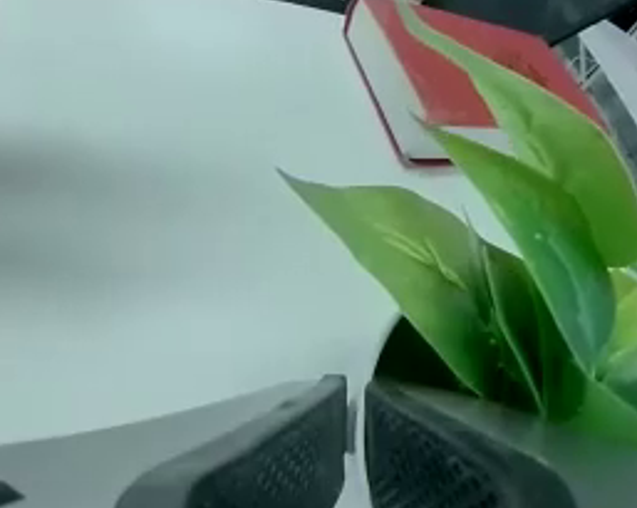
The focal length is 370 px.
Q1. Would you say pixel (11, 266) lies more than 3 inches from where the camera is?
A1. yes

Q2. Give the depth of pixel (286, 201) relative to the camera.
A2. about 244 millimetres

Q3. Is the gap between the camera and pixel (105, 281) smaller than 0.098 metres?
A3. no

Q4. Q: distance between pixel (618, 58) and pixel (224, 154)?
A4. about 1572 millimetres

